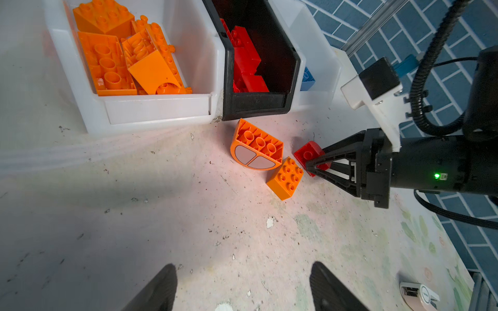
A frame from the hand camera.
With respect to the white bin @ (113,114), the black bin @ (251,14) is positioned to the right in the frame.
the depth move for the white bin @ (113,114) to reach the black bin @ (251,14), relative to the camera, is farther
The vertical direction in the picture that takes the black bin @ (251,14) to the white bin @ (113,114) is down.
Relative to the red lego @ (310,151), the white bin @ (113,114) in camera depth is closer.
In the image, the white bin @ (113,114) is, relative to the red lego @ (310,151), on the left.
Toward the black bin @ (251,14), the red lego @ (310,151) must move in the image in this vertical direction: up.
